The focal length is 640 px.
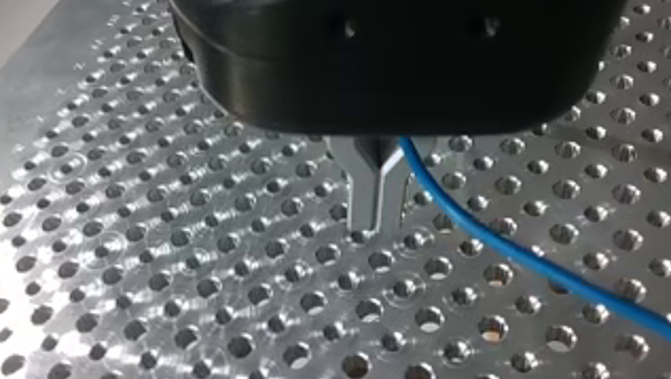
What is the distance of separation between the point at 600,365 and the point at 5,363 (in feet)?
0.654

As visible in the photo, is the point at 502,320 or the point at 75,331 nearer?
the point at 502,320

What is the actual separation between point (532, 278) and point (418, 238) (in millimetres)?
42

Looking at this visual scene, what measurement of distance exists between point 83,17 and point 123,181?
14.5 cm

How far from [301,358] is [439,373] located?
46 millimetres

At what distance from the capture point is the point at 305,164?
0.268 m

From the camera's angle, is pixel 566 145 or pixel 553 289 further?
pixel 566 145

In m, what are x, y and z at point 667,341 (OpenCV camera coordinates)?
(0.099, 0.046, 0.195)

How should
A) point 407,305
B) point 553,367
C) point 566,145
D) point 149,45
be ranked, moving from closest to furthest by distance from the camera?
point 553,367 → point 407,305 → point 566,145 → point 149,45

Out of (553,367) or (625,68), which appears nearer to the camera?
(553,367)

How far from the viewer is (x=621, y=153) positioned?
245mm

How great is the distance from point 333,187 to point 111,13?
0.197 m

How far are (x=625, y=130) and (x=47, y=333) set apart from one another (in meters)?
0.230

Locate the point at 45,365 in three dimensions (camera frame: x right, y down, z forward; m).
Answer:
(-0.101, 0.061, 0.225)

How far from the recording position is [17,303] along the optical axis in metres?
0.244

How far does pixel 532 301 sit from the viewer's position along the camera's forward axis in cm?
21.1

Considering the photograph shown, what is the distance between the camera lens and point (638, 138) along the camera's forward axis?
0.808ft

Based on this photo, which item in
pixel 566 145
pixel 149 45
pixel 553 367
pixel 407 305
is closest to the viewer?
pixel 553 367

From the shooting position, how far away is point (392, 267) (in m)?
0.227

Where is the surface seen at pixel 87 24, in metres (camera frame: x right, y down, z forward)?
(-0.141, -0.094, 0.366)

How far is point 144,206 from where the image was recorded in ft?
0.875

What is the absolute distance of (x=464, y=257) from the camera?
0.225m

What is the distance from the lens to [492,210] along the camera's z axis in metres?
0.236
